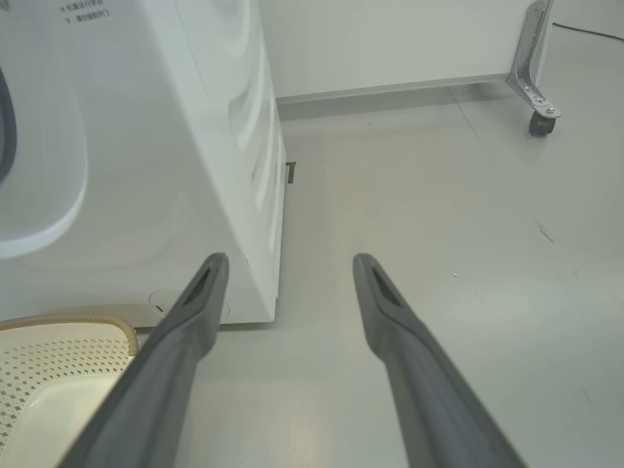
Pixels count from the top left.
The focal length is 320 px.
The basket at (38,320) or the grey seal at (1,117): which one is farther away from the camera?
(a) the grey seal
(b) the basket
b
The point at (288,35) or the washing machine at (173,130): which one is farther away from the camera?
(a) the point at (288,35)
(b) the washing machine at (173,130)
a
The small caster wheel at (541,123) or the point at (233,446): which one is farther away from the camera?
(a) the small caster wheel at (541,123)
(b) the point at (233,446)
a
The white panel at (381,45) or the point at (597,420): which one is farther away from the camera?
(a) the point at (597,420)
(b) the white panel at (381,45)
b
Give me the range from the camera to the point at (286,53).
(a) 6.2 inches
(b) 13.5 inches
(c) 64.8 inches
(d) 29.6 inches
d
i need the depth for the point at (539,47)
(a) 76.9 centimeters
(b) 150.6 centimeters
a
